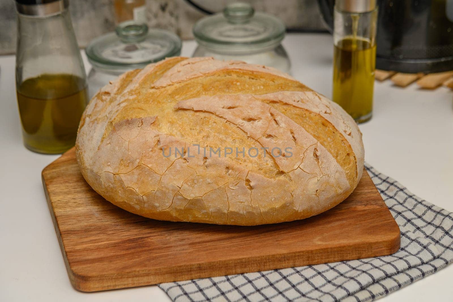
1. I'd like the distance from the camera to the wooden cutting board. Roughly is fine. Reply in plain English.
It's 70cm away.
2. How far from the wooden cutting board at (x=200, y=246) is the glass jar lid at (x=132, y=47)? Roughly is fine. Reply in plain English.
They're about 30cm apart.
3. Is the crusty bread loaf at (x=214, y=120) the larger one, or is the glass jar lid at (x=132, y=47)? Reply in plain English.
It'd be the crusty bread loaf.
